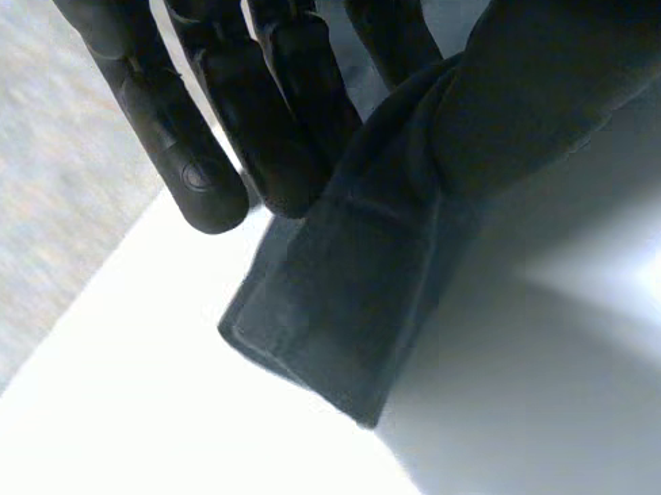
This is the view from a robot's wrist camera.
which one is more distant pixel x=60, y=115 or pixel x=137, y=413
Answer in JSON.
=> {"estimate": "pixel x=60, y=115"}
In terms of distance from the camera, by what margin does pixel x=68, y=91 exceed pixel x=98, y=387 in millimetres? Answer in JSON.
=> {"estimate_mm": 169}
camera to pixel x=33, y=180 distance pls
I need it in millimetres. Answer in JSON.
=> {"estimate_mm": 623}
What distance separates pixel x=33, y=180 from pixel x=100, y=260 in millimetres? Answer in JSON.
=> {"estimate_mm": 122}
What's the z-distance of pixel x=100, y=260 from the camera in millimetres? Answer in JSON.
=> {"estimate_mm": 678}
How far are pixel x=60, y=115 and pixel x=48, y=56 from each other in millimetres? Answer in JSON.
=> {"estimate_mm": 67}
